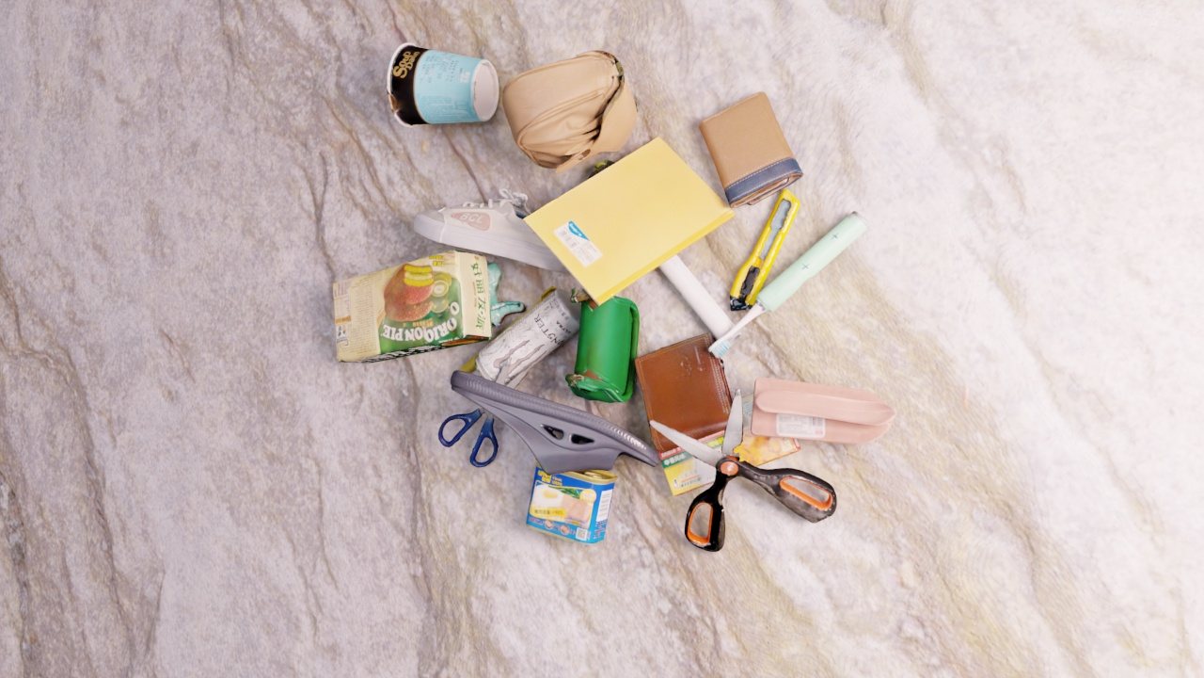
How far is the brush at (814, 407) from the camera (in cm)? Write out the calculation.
Opposite edges: (753, 405), (893, 419)
Real size across the view: about 14.9 cm
Size in pixels = sqrt((893 - 753)^2 + (419 - 405)^2) = 141 px
Focal length: about 860 px
Depth = focal length * real size / size in pixels = 860 * 14.9 / 141 = 90.9 cm
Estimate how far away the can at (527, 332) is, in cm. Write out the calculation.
Opposite edges: (486, 379), (573, 302)
Real size across the view: about 14.6 cm
Size in pixels = sqrt((573 - 486)^2 + (379 - 302)^2) = 116 px
Depth = focal length * real size / size in pixels = 860 * 14.6 / 116 = 108.2 cm
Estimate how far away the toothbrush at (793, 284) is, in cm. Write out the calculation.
Opposite edges: (709, 352), (862, 218)
Real size across the view: about 22.7 cm
Size in pixels = sqrt((862 - 709)^2 + (352 - 218)^2) = 203 px
Depth = focal length * real size / size in pixels = 860 * 22.7 / 203 = 96.2 cm
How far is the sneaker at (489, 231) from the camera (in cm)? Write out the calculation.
Opposite edges: (413, 228), (563, 264)
Real size across the view: about 19.7 cm
Size in pixels = sqrt((563 - 413)^2 + (264 - 228)^2) = 154 px
Depth = focal length * real size / size in pixels = 860 * 19.7 / 154 = 110.0 cm
